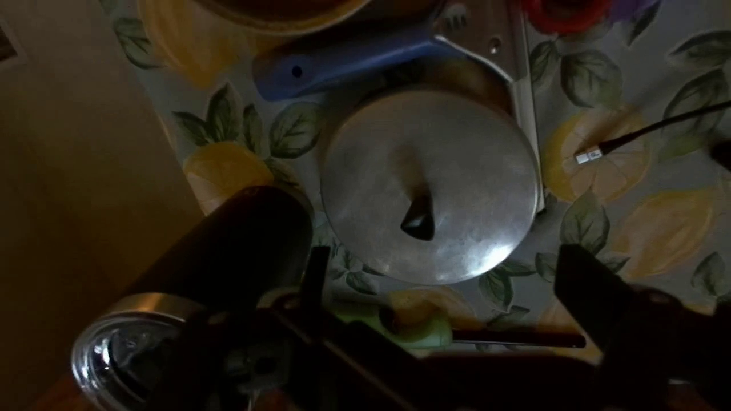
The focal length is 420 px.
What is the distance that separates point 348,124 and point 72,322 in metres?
1.364

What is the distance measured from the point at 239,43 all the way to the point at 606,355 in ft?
0.927

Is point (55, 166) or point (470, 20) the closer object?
point (470, 20)

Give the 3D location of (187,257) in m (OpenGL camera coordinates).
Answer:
(-0.099, -0.027, -0.230)

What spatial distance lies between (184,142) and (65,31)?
39.76 inches

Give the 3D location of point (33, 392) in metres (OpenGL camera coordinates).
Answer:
(-0.889, -0.491, -1.116)

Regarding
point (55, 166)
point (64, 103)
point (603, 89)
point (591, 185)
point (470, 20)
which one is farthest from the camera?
point (55, 166)

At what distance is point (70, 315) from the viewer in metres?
1.244

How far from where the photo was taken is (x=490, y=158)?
0.848 ft

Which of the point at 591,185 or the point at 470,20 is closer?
the point at 470,20

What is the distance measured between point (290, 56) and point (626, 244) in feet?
0.937

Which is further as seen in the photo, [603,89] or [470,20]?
[603,89]

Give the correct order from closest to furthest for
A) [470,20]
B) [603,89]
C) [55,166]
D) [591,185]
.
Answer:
[470,20] → [603,89] → [591,185] → [55,166]

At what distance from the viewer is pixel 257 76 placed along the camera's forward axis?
270 mm

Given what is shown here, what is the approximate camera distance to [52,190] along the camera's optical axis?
4.142 feet

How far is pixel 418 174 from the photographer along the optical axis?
0.267 m

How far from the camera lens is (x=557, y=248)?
33.4 cm

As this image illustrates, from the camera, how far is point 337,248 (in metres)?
0.358

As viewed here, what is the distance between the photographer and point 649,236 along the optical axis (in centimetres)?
32.1

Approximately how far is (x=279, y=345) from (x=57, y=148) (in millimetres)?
1394

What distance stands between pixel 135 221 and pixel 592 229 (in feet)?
4.262

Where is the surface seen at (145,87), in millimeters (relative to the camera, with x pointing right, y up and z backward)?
(-164, 89, -310)

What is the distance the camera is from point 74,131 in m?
1.161
